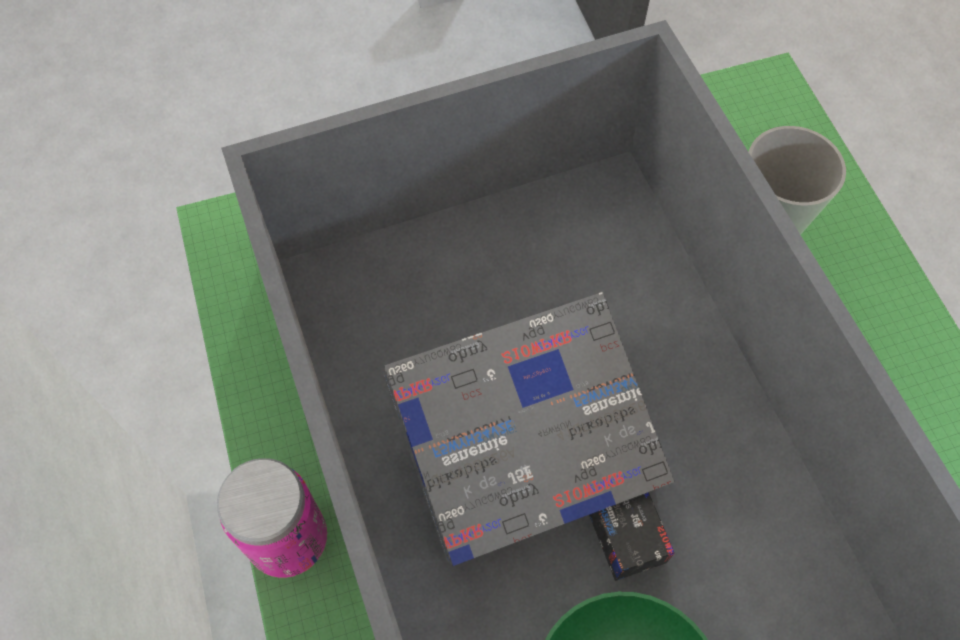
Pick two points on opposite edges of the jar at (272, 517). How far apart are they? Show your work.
Real span ≈ 6.6 cm
Endpoints: (240, 548), (306, 486)
Span in the image = √((306 - 240)² + (548 - 486)²) = 91 px
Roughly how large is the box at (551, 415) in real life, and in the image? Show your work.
Real span ≈ 19.2 cm
Endpoints: (415, 466), (637, 383)
Span in the image = √((637 - 415)² + (466 - 383)²) = 237 px
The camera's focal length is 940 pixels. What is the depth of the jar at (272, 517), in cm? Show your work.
Distance = focal length · real span / span in the image = 940 · 6.6 / 91 = 68.2 cm
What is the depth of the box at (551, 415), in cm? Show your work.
Distance = focal length · real span / span in the image = 940 · 19.2 / 237 = 76.2 cm
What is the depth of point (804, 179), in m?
0.887
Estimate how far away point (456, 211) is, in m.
0.933
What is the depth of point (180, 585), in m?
1.421
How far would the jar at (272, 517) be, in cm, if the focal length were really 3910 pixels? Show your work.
Distance = focal length · real span / span in the image = 3910 · 6.6 / 91 = 283.6 cm
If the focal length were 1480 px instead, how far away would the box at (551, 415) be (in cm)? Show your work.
Distance = focal length · real span / span in the image = 1480 · 19.2 / 237 = 119.9 cm
